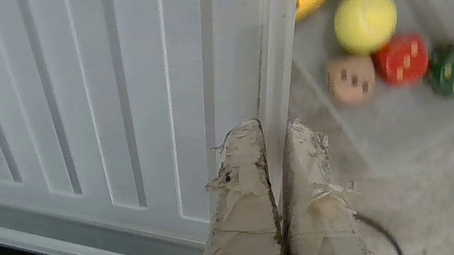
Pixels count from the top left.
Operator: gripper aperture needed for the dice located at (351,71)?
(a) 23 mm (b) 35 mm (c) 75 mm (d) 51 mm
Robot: d
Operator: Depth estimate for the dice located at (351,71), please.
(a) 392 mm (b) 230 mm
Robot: a
